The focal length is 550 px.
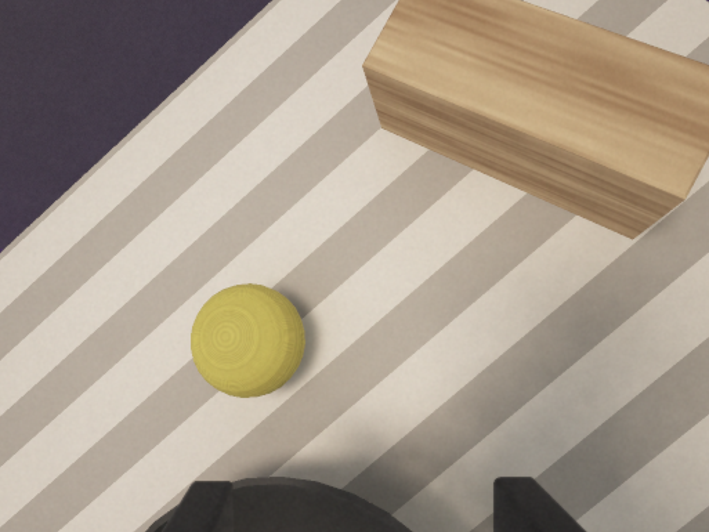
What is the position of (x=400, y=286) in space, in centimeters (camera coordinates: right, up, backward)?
(2.4, -1.1, -29.2)

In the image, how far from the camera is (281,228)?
310 millimetres

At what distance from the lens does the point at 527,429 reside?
0.267m

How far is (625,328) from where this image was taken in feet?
0.879

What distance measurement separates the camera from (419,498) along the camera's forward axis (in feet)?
0.885

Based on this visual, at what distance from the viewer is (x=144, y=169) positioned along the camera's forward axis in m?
0.334

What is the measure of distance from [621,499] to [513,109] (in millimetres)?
183

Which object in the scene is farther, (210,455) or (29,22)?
(29,22)

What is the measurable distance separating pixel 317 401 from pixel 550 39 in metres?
0.201

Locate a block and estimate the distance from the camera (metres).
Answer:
[547, 101], 0.227 metres

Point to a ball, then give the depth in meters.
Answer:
[248, 340], 0.244 meters

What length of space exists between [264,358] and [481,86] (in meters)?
0.150

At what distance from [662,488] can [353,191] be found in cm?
20.8

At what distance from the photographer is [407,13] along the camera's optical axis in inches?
9.69

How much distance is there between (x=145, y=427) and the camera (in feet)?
0.994

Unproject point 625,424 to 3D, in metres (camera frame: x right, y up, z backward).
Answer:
(0.127, -0.075, -0.260)

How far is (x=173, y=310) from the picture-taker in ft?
1.027
